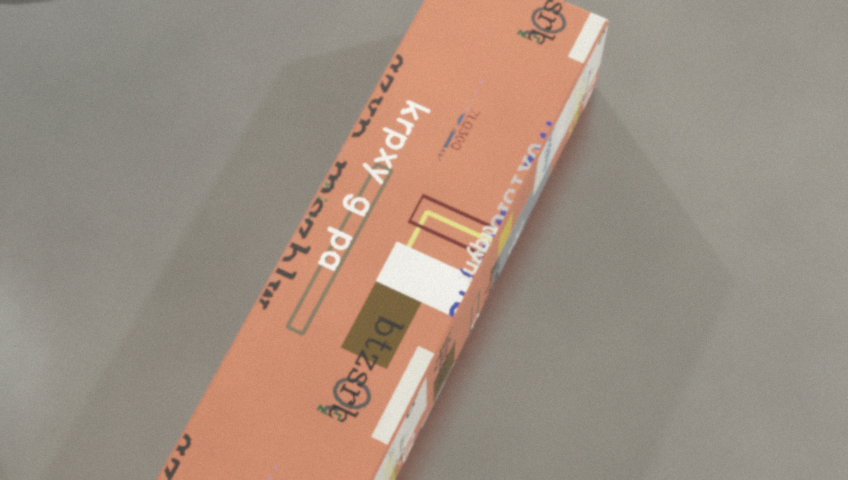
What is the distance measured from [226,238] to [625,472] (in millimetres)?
127

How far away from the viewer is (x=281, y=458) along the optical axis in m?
0.420

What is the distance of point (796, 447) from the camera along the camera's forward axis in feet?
1.512

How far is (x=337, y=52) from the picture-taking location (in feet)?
1.655

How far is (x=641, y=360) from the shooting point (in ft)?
1.541

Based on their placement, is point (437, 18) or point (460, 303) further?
point (437, 18)

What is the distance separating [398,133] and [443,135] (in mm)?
12

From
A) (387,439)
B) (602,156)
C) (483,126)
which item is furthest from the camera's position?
(602,156)

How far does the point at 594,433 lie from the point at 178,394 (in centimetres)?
11.1

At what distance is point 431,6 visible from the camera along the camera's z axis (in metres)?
0.465

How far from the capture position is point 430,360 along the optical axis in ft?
1.407

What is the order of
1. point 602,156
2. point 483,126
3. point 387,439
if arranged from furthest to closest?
point 602,156
point 483,126
point 387,439

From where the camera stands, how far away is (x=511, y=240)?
471mm

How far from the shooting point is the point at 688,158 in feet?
1.614

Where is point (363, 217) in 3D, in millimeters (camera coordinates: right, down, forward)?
(-15, -6, 443)

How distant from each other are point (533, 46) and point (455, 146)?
0.036m

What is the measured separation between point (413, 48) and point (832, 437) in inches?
5.96

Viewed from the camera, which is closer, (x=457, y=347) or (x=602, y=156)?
(x=457, y=347)

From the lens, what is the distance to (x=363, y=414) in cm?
42.4

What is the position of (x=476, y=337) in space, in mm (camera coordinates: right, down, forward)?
(14, 26, 472)

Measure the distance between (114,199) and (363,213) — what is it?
8.4 centimetres

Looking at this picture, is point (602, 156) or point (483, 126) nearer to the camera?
point (483, 126)

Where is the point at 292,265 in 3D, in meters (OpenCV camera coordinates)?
(-0.033, 0.006, 0.438)
